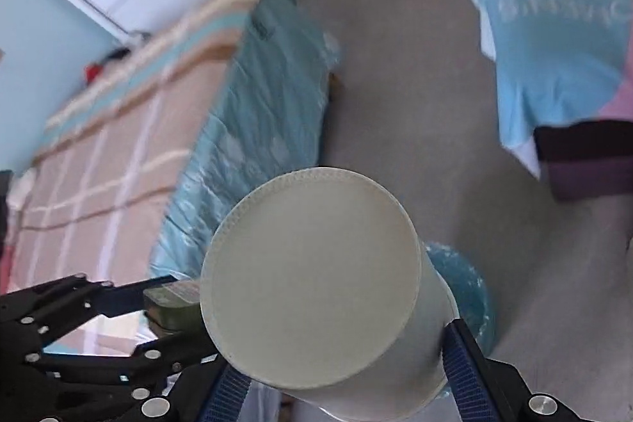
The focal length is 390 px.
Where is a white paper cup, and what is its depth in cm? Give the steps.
Position in the image: (324, 296)
Edges: (289, 394), (386, 190)
Span in the image = √((386 - 289)² + (394 - 190)²) = 226 px
Actual span ≈ 5.1 cm
Depth = focal length · actual span / span in the image = 390 · 5.1 / 226 = 8.8 cm
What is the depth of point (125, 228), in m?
0.725
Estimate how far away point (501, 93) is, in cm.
56.6
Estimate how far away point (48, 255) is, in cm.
95.7
